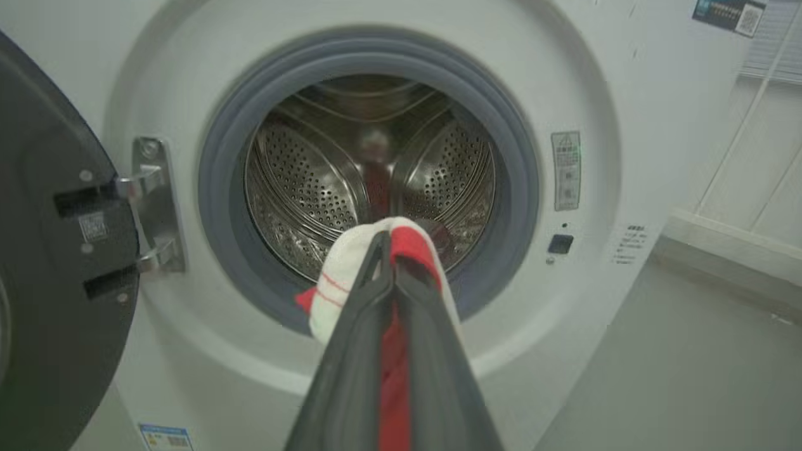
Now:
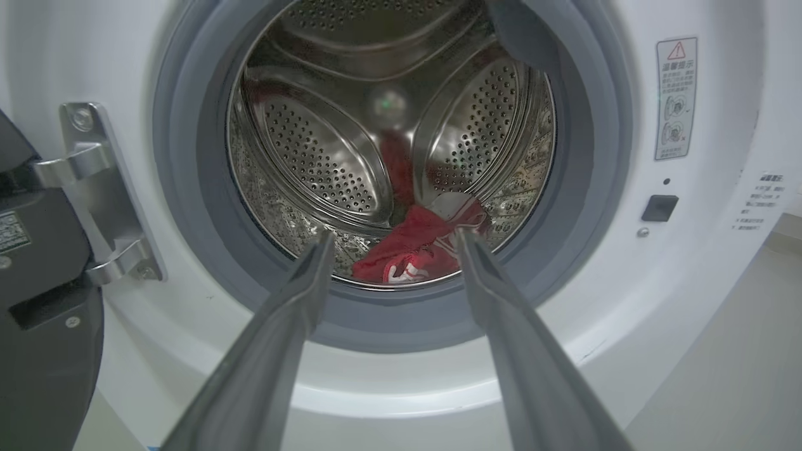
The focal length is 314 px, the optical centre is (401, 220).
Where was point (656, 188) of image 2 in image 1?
[557, 229]
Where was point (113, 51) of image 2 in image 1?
[183, 106]
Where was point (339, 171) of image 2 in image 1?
[326, 193]
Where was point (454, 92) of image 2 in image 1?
[430, 135]
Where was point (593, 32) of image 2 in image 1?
[508, 127]
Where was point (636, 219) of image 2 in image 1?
[545, 251]
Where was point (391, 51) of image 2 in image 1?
[379, 98]
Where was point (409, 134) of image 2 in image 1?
[389, 167]
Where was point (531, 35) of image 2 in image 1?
[474, 119]
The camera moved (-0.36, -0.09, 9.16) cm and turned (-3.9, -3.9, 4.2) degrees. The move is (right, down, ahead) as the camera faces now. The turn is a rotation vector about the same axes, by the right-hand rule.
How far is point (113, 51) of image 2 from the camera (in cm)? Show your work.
Match in image 1: (183, 106)
Lens distortion: too large to triangulate
Estimated depth ≈ 18.1 cm
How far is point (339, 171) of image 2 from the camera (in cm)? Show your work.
Match in image 1: (326, 193)
Lens distortion: small
With the camera's turn undone = (326, 193) rotated by (3.9, 3.9, -4.2) degrees = (345, 177)
Disparity in x = 345 - 339 = 6 px, too small to triangulate
Estimated depth ≈ 63.4 cm
